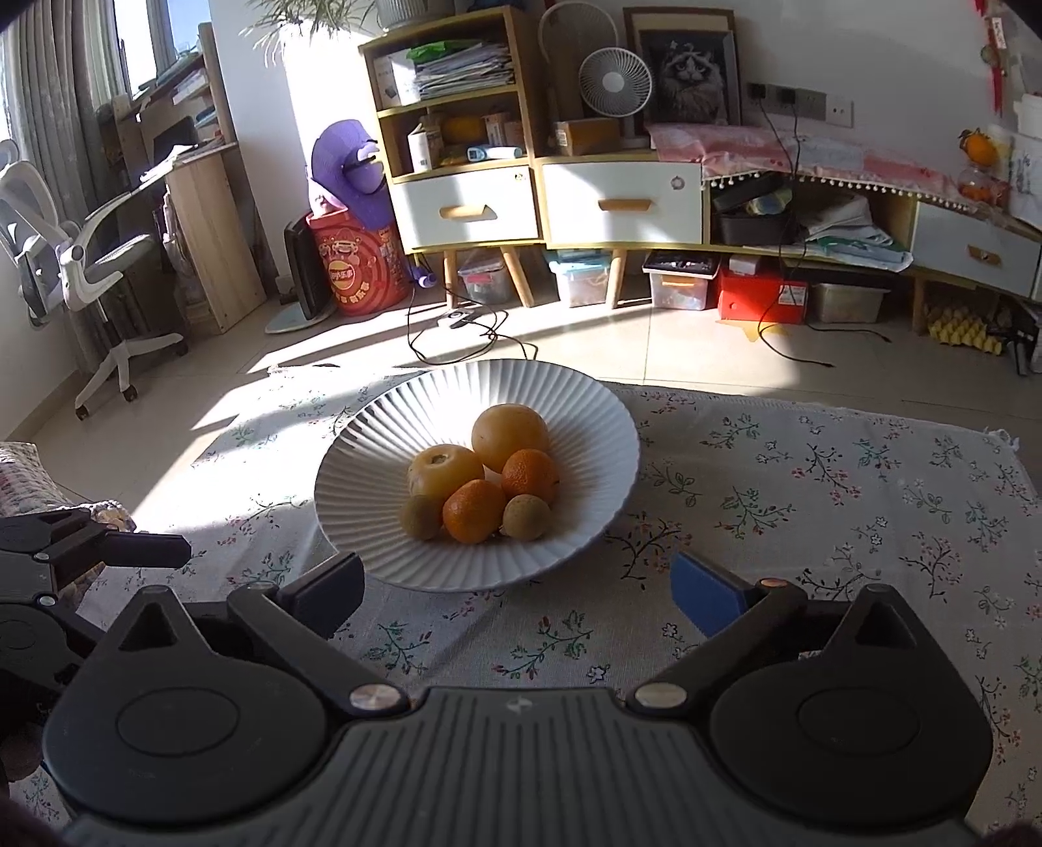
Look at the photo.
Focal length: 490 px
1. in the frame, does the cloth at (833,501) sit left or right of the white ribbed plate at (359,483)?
right
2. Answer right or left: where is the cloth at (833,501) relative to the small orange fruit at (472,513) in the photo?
right
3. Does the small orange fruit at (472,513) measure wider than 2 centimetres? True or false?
true
